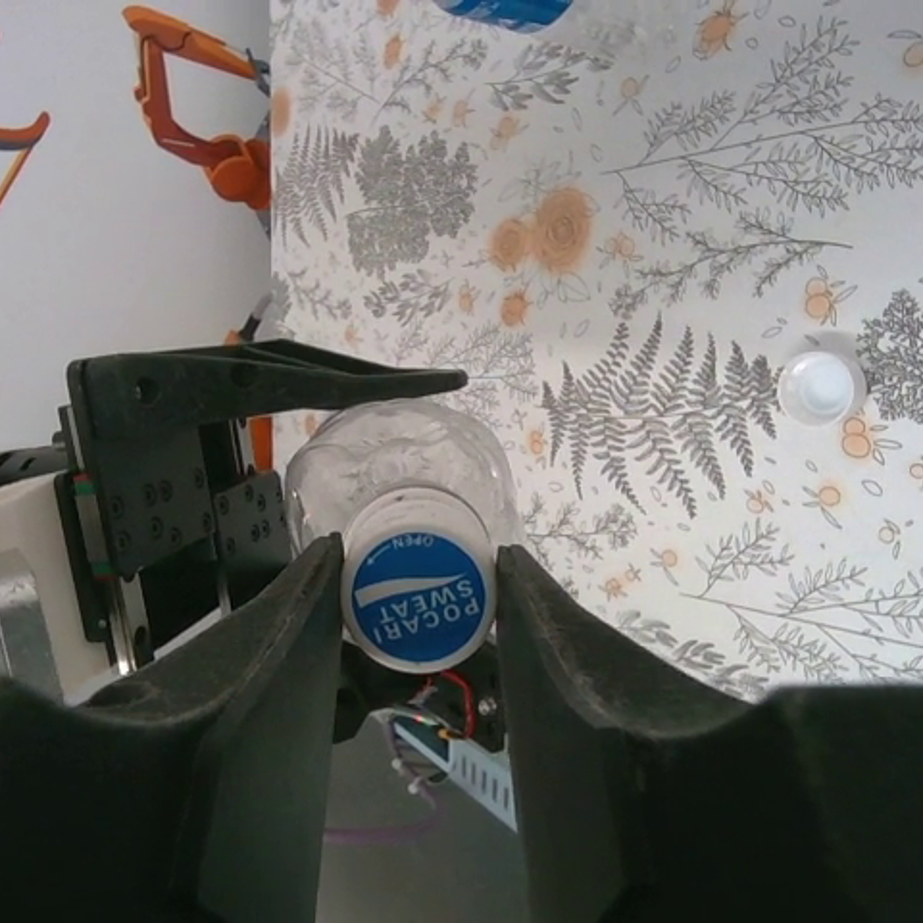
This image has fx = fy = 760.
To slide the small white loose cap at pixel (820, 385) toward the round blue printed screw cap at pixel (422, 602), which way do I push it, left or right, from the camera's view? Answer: left
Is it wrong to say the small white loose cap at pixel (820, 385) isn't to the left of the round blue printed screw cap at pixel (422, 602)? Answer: no
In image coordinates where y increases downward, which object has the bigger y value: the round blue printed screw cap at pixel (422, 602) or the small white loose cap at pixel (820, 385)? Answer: the round blue printed screw cap
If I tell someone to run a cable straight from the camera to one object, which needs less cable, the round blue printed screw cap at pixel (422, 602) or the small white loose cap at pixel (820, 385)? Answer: the round blue printed screw cap
